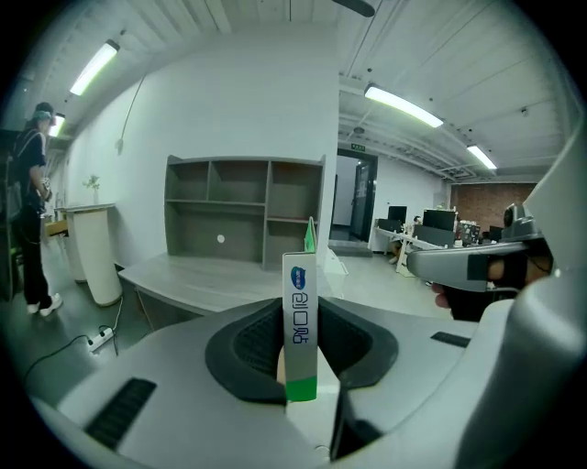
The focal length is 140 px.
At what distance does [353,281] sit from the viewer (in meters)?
2.089

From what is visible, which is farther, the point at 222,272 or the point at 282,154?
the point at 282,154

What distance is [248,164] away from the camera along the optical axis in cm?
64.8

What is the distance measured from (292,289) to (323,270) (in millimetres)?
710

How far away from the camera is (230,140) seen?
67.6 centimetres

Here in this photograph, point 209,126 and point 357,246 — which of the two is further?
point 357,246

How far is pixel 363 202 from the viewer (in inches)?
144.74

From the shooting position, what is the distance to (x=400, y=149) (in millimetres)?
2789

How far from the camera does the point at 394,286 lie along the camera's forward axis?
75.80 inches

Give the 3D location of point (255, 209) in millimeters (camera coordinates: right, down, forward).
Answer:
(-219, -126, 748)

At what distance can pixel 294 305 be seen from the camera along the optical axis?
0.097 m

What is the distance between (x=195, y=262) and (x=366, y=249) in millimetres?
3647

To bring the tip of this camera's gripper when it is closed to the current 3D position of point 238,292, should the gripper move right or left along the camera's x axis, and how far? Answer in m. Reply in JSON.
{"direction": "left", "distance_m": 0.228}

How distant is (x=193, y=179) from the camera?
0.702m

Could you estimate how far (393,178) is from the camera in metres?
3.254

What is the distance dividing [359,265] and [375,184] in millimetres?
2206

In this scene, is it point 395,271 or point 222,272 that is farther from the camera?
point 395,271

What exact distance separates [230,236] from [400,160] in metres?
4.603

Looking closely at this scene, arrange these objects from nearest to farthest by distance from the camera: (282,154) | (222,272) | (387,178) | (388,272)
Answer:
1. (222,272)
2. (282,154)
3. (388,272)
4. (387,178)

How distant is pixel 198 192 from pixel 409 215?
15.897 feet

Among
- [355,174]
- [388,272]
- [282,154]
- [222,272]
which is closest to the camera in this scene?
[222,272]

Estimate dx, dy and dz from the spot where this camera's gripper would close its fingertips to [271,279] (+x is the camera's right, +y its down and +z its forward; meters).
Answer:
(-0.118, 0.169, 0.504)

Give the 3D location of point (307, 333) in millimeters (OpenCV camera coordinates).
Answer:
(10, 79, 92)

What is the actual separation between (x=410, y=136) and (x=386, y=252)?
3.005m

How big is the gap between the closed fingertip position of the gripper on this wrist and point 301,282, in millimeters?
19

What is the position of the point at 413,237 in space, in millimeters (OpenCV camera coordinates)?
(2183, 108, 2098)

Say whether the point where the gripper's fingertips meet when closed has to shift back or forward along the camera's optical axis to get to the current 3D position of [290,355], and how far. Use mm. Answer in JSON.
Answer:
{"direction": "back", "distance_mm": 23}
